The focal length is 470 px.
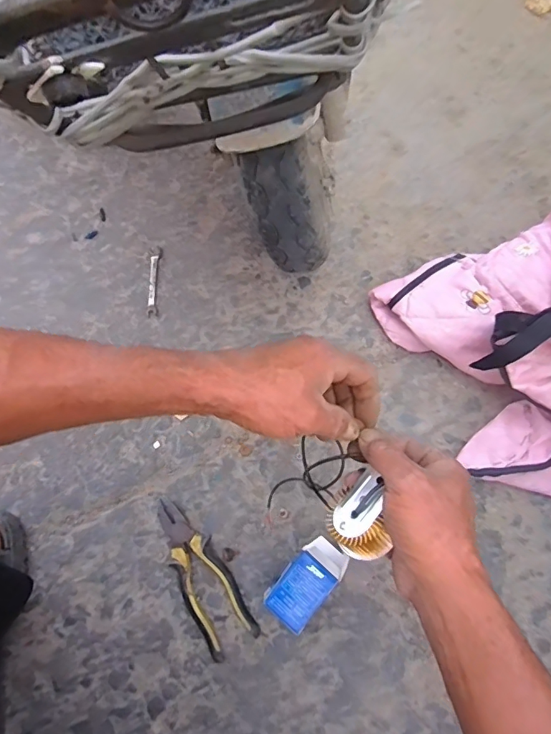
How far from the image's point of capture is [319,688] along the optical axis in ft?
1.770

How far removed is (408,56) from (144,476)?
879 mm

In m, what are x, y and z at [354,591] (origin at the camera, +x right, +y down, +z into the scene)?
(0.095, 0.271, 0.570)

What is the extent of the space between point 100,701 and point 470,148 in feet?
3.162

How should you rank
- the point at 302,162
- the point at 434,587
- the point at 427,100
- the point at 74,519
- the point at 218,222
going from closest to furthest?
the point at 434,587, the point at 302,162, the point at 74,519, the point at 218,222, the point at 427,100

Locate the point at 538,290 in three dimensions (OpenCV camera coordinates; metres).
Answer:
(0.349, -0.102, 0.628)

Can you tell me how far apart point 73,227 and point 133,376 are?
56.8cm

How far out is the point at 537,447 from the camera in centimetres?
59.6

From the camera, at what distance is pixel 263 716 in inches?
20.94

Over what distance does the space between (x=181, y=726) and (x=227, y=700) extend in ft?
0.186

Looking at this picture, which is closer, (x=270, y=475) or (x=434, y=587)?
(x=434, y=587)

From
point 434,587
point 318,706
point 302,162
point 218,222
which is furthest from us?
point 218,222

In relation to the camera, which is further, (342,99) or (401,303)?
(401,303)

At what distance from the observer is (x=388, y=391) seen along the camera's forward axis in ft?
2.140

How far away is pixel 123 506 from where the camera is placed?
60.6cm

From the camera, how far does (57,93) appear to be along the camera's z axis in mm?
171

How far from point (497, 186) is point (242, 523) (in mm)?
671

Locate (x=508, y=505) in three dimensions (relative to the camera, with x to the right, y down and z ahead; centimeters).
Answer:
(29.7, 17.7, 60.3)

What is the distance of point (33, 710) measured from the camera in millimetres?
532

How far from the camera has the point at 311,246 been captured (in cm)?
53.8

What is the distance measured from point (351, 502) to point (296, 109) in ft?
0.860

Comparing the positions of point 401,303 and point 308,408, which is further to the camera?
point 401,303

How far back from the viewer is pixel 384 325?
26.49 inches
